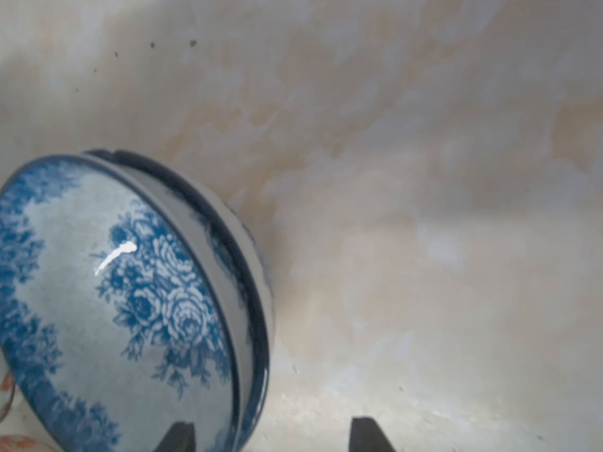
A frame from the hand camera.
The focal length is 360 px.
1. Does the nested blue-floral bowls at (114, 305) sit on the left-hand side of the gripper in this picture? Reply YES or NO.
YES
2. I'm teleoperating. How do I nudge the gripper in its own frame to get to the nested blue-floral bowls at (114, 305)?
left by 7.2cm, down by 2.2cm and forward by 6.9cm
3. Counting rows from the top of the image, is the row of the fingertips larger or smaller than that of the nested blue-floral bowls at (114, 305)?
larger
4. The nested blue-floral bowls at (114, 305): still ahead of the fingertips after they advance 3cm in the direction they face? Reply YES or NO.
YES
